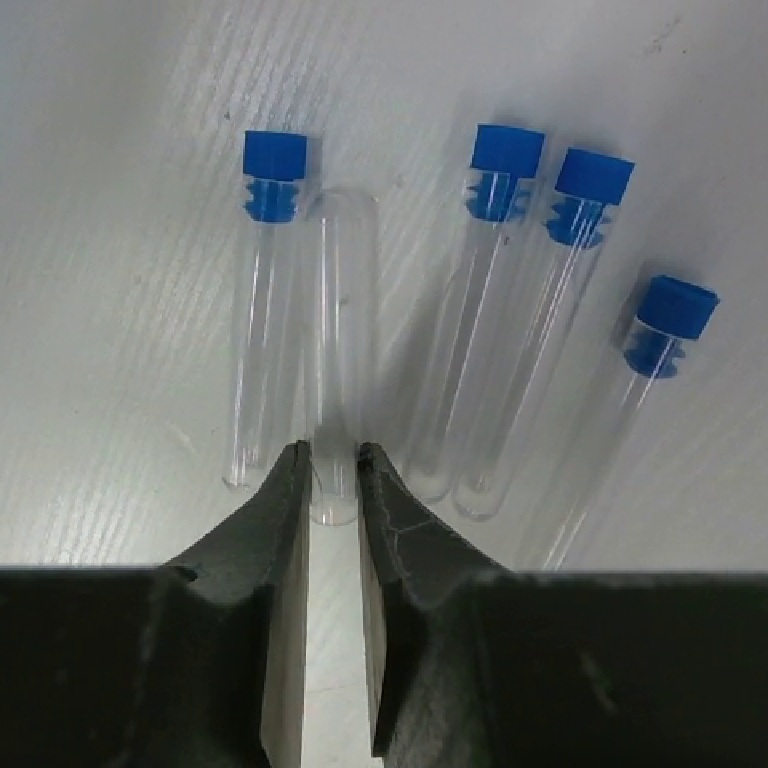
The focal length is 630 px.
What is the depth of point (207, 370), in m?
0.150
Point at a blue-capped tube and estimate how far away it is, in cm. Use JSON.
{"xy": [573, 224], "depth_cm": 12.0}
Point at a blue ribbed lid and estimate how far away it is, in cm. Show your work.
Pixel: (676, 308)
Edges: (667, 334), (687, 283)
Span in the image = √((687 − 667)² + (334 − 283)²) = 55 px
Real span ≈ 1.0 cm
Distance = focal length × real span / span in the image = 630 × 1.0 / 55 = 11.5 cm
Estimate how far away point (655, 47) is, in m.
0.114
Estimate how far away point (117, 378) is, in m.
0.154
